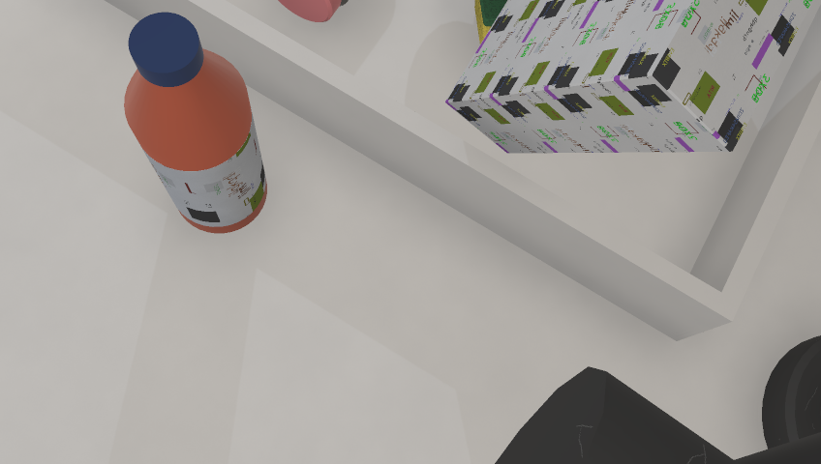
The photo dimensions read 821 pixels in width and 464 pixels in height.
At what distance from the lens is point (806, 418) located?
0.477 m

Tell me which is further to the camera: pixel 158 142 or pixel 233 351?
pixel 233 351

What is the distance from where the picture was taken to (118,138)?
0.520 m

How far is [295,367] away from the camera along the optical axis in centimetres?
48.8

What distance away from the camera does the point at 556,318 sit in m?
0.515

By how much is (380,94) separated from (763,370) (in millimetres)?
315

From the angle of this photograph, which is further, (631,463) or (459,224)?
(459,224)

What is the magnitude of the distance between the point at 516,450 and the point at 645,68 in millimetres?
180

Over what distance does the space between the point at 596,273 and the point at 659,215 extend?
83 mm

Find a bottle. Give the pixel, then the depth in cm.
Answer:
(195,125), 36.9 cm

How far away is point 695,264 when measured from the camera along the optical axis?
530mm

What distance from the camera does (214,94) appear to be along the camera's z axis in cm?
36.7

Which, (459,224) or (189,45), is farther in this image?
(459,224)

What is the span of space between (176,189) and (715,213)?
0.365 m

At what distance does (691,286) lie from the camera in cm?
45.1

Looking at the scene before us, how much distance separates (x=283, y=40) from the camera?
470 mm

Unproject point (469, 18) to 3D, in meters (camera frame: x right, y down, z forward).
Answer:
(0.043, -0.158, 0.571)

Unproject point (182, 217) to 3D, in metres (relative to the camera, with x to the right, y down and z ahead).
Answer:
(-0.150, -0.010, 0.509)
